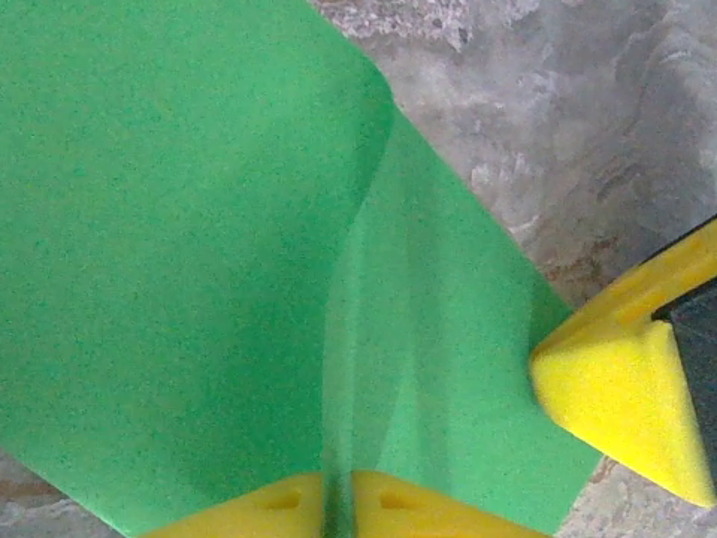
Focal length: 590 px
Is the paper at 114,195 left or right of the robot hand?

Left.

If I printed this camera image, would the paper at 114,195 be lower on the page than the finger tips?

No.

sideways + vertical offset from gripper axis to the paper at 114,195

Left by 3.8 cm, then up by 4.3 cm.

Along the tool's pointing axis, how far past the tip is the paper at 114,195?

2.7 cm.

